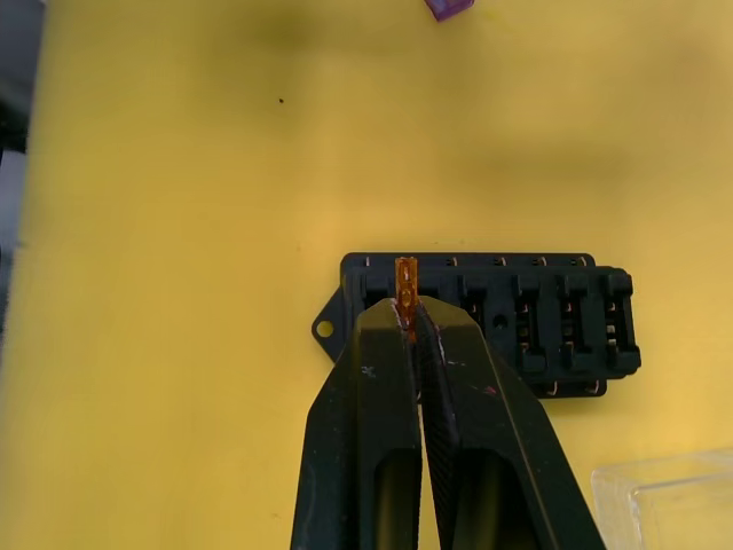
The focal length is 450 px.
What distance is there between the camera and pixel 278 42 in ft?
0.562

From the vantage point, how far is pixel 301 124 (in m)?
0.168

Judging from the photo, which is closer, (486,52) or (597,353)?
(597,353)

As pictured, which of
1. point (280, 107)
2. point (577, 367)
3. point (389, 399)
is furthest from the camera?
point (280, 107)

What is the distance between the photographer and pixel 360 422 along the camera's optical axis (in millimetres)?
61

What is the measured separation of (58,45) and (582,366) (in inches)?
8.23

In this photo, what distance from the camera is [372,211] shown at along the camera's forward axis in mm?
167

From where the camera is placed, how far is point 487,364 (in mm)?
71

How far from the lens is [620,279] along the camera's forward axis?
142 mm

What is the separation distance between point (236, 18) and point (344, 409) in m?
0.163

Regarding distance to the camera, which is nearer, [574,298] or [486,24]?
[574,298]

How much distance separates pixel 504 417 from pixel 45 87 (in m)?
0.185

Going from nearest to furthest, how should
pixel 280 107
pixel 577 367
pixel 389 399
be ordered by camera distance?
pixel 389 399 < pixel 577 367 < pixel 280 107

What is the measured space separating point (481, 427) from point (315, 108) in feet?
0.461

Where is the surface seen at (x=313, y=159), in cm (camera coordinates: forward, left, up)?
(16.6, 2.0, 4.1)

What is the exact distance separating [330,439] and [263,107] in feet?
0.453

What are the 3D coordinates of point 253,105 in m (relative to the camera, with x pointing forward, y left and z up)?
(0.166, 0.042, 0.061)

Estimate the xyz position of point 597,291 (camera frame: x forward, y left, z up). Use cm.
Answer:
(14.3, -7.3, -0.6)

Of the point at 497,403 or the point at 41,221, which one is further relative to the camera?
the point at 41,221

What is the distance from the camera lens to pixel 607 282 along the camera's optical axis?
0.142m

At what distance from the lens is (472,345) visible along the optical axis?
74mm

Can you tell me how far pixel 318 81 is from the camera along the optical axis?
0.171 metres

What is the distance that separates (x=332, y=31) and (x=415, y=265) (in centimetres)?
12.1
